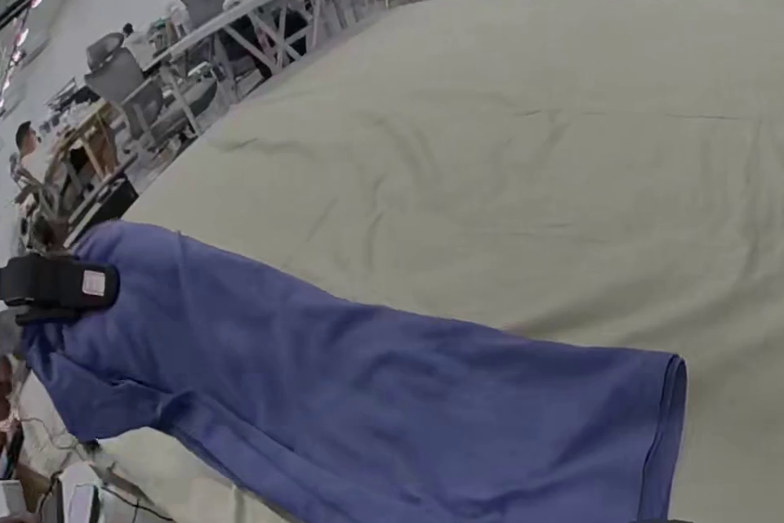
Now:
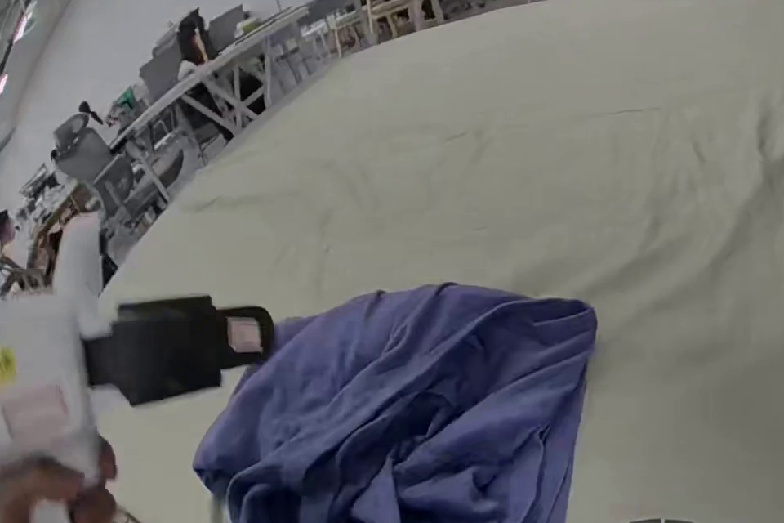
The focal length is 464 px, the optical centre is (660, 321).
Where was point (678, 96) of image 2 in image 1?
[766, 110]
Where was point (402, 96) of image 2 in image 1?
[463, 59]
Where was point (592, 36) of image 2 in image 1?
[669, 26]
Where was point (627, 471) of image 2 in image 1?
[724, 521]
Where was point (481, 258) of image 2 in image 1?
[562, 259]
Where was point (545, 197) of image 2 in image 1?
[631, 200]
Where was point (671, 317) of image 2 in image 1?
[772, 359]
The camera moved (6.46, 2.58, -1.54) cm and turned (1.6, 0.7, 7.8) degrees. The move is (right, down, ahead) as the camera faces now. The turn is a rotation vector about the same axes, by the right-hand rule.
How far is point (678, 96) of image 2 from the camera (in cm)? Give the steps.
Same point in image 1: (766, 110)
Lens distortion: too large to triangulate
Estimated depth ≈ 54.1 cm
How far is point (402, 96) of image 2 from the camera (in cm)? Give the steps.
Same point in image 1: (463, 59)
Lens distortion: too large to triangulate
Estimated depth ≈ 71.3 cm
